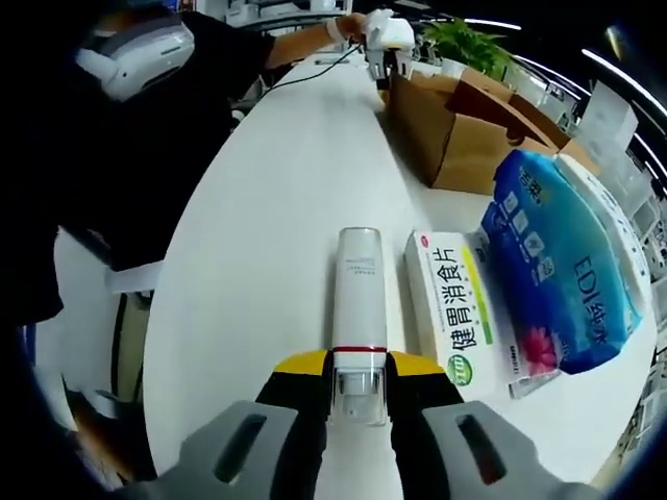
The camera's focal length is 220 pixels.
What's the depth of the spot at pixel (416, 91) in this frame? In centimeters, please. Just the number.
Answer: 21.3
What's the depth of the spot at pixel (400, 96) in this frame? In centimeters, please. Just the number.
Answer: 26.9
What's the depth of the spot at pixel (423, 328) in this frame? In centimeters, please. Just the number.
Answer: 12.7
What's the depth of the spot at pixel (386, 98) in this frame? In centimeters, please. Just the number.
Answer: 32.6
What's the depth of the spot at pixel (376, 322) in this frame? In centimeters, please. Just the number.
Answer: 10.8
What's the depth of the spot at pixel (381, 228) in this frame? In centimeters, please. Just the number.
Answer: 18.7
